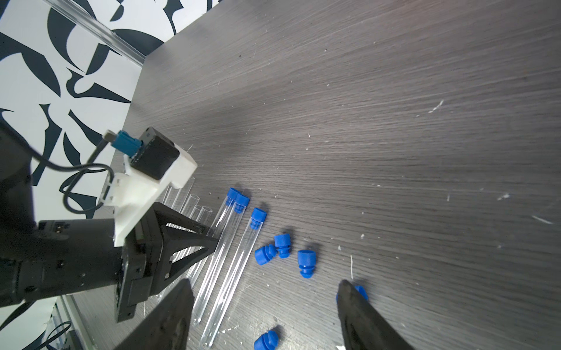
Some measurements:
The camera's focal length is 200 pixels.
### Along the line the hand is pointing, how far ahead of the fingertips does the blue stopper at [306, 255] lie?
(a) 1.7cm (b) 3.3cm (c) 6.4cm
c

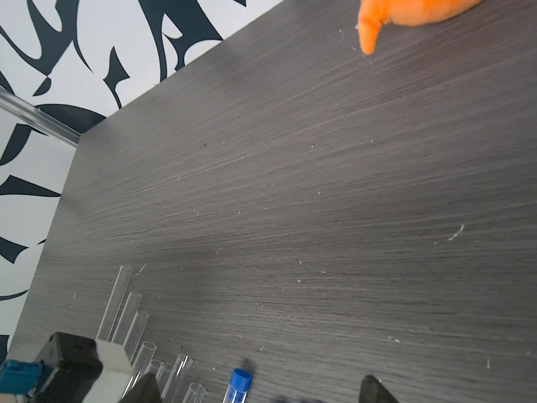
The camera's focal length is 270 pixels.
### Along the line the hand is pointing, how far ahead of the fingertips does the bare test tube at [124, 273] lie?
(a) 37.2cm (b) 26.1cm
b

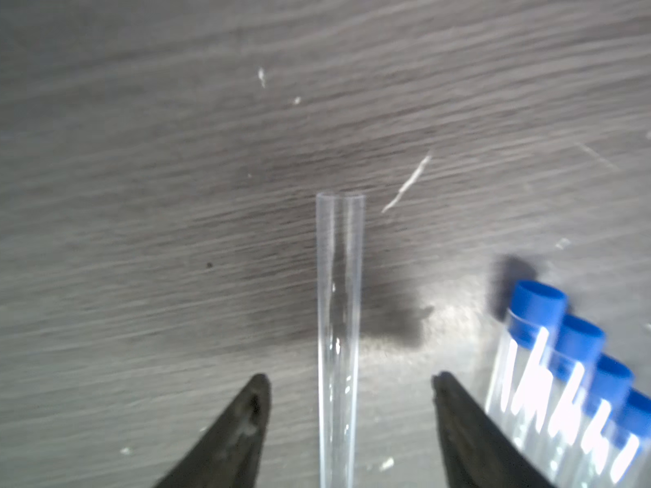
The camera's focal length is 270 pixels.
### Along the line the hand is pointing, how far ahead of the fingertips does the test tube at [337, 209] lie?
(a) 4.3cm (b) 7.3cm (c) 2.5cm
c

